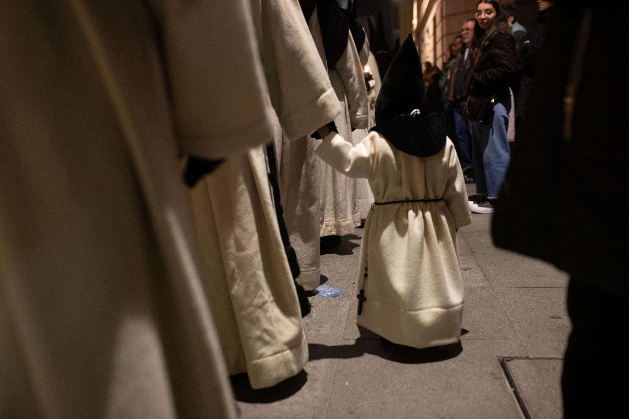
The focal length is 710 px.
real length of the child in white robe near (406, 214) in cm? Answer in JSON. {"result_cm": 111}
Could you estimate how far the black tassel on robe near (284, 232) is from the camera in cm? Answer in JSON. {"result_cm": 230}
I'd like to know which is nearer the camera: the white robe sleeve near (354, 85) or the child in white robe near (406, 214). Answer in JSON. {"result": "child in white robe"}
